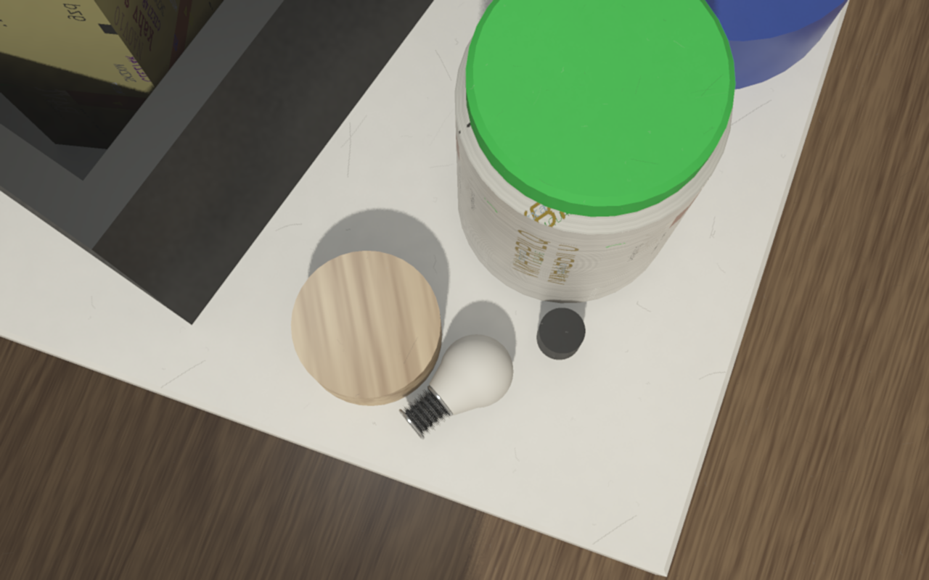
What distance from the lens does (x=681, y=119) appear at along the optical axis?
0.322m

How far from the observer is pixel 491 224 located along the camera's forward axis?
373 mm

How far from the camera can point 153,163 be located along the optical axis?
0.328 meters

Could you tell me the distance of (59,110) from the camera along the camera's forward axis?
41.1 cm

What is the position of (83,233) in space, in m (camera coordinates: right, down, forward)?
(-0.102, -0.015, 0.324)

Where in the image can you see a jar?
[586,137]

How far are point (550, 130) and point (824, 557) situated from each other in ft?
3.565

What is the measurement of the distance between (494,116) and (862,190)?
1142 mm

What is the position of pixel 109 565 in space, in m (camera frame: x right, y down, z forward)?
(-0.379, 0.295, 1.292)

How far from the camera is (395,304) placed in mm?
416

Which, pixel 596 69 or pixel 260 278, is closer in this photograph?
pixel 596 69

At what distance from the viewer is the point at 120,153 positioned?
1.079 ft

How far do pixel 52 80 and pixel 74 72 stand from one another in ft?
0.043

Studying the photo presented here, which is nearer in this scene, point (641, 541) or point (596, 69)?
point (596, 69)

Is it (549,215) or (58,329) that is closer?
(549,215)

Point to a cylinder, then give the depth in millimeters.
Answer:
[367, 328], 415 millimeters

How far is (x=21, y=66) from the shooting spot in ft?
1.218

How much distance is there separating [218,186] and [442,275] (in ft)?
0.324

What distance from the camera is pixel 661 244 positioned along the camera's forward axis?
396mm
